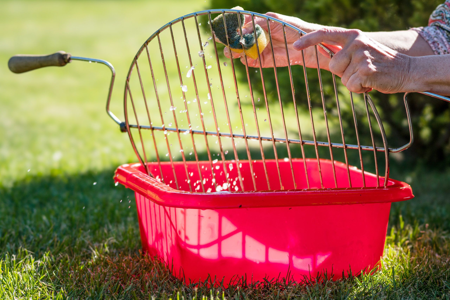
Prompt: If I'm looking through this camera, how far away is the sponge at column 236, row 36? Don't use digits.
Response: Eighty-five centimetres.

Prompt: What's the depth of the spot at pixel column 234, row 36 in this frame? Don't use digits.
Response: Eighty-five centimetres.

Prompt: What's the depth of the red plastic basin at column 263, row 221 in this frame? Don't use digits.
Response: Eighty-three centimetres.

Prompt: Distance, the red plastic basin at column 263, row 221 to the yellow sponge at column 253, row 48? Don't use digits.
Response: Twenty-four centimetres.

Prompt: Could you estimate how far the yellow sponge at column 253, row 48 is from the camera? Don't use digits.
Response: Eighty-seven centimetres.

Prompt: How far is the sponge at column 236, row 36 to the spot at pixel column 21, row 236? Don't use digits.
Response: Fifty-two centimetres.

